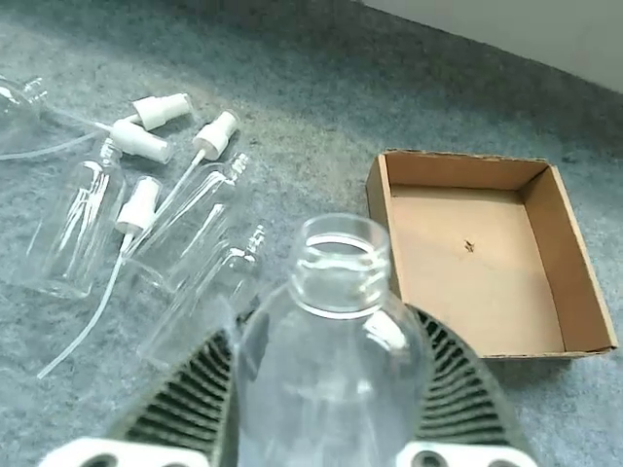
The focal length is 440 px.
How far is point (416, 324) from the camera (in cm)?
11.1
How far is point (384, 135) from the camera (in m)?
0.379
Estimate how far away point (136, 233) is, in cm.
30.1
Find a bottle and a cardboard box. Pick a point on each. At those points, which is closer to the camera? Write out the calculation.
Bottle: at (334, 367), depth: about 10.4 cm
Cardboard box: at (490, 248), depth: about 34.9 cm
Compare the depths: 10.4 < 34.9
Answer: bottle
